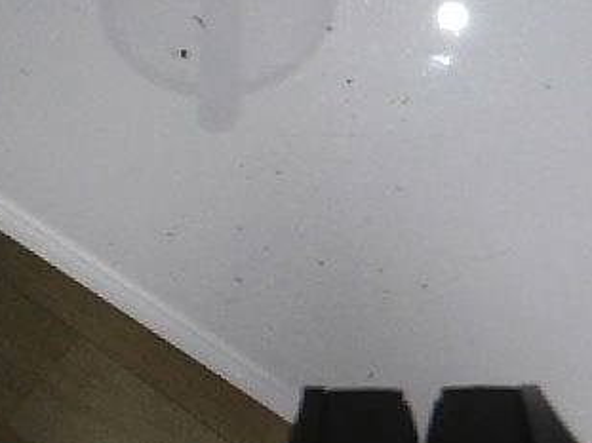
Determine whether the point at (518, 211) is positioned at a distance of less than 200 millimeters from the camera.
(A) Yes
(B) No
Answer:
B
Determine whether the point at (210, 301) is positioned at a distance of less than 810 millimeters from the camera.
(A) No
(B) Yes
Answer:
B
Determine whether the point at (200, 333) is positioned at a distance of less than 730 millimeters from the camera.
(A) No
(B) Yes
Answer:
B
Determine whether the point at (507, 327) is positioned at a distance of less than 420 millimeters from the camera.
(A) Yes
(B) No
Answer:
A
